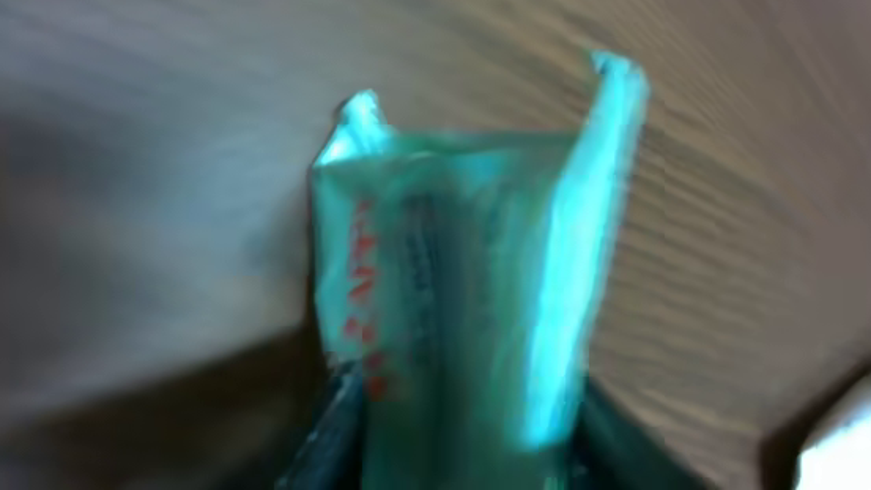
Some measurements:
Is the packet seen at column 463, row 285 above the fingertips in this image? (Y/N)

Y

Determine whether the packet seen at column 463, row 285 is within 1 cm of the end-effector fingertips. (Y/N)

N

